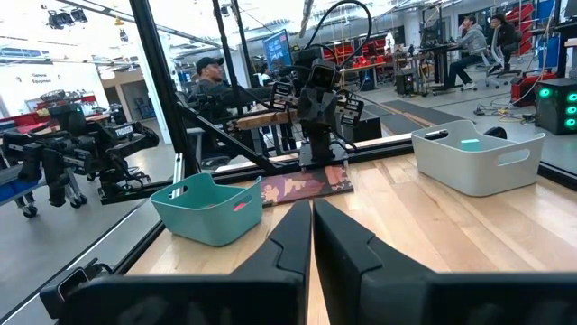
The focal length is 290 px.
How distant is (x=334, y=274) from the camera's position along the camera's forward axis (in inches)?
3.05

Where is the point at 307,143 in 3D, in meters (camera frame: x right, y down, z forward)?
(0.061, -0.050, 0.875)

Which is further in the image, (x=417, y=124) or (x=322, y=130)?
(x=417, y=124)

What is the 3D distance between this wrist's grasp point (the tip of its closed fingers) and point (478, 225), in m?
0.399

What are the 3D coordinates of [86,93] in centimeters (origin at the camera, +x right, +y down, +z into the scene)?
(-304.4, -100.0, 436.1)

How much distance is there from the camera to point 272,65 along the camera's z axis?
132.05 inches

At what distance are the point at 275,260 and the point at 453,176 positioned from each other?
0.517 meters

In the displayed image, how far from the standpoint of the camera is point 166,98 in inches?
28.62

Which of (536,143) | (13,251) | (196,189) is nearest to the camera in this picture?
(536,143)

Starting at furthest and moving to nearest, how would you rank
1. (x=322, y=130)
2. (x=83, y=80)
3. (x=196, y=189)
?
1. (x=83, y=80)
2. (x=322, y=130)
3. (x=196, y=189)

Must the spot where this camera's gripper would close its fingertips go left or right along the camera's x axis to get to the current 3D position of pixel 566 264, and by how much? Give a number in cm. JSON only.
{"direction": "right", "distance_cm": 28.9}

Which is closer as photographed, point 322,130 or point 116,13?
point 322,130

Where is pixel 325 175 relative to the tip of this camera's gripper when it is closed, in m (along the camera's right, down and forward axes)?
(0.079, 0.018, 0.570)

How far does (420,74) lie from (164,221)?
5717 mm

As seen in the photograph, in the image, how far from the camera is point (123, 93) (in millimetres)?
4589

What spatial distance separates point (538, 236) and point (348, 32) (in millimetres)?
5168

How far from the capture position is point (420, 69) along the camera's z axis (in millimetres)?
5295

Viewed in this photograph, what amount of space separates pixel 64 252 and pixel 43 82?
2.866 meters

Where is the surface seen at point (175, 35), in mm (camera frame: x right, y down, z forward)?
(-1738, -1920, 4489)

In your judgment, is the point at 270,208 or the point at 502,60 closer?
the point at 270,208

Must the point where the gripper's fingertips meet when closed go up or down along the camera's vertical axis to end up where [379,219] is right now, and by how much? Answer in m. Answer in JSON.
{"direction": "down", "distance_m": 0.079}

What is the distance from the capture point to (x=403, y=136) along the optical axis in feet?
2.859

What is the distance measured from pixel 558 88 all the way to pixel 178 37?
482.4 cm

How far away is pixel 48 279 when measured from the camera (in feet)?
6.821

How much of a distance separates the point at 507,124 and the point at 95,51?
569.4 cm

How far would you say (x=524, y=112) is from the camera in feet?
11.951

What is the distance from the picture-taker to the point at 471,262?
0.341m
